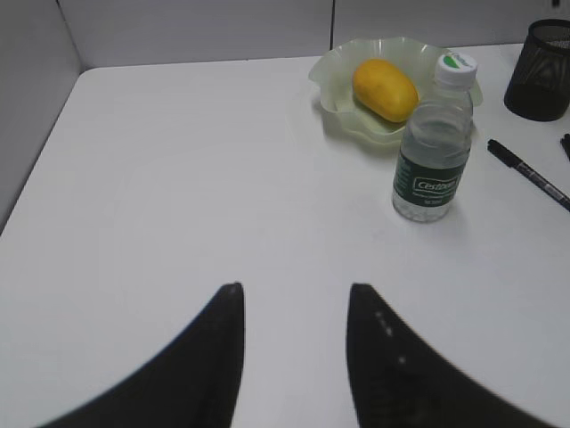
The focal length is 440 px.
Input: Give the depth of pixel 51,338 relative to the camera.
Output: roughly 37.5 centimetres
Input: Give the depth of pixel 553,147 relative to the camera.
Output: roughly 53.5 centimetres
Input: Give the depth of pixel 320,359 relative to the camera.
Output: roughly 35.6 centimetres
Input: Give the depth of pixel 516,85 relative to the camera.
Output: roughly 57.5 centimetres
